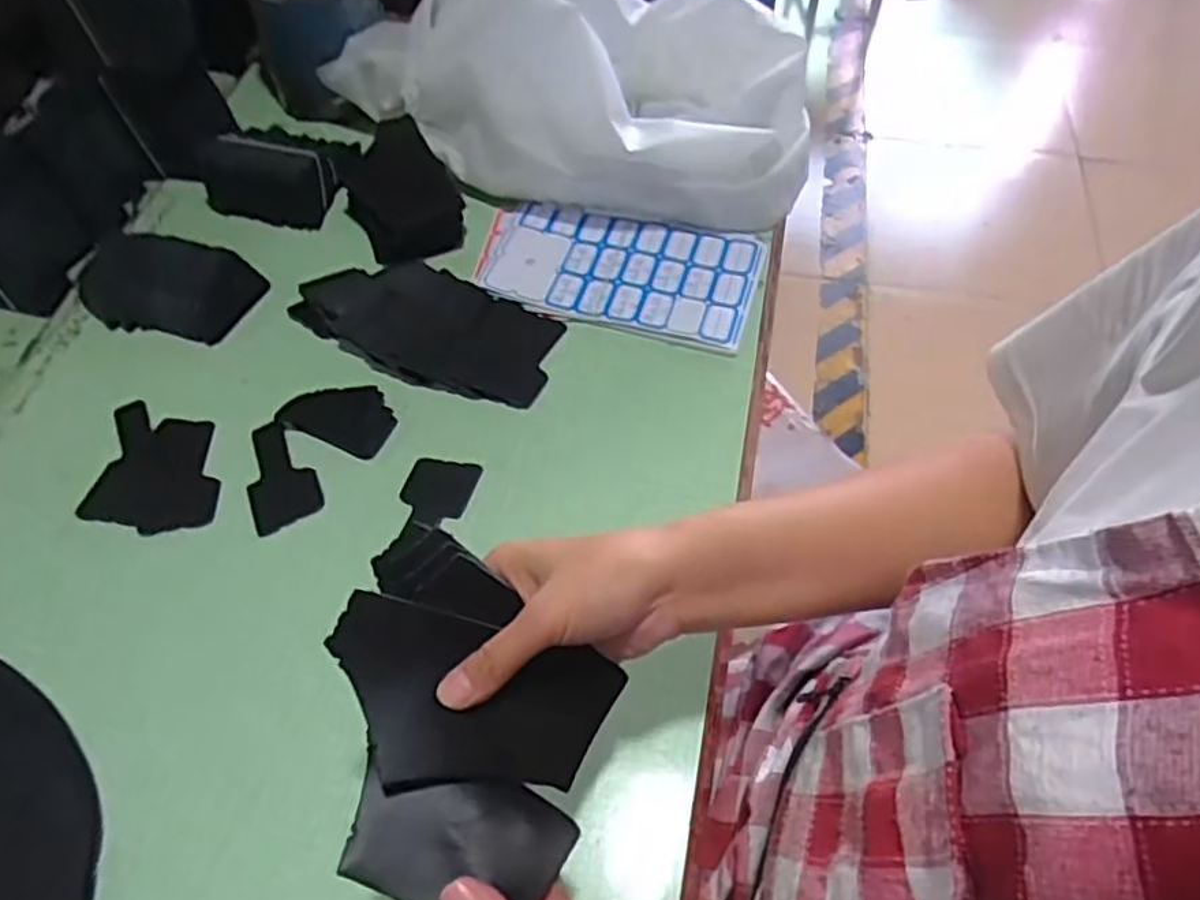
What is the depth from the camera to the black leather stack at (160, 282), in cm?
61.2
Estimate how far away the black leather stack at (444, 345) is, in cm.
60.1
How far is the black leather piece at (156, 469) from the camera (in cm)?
55.0
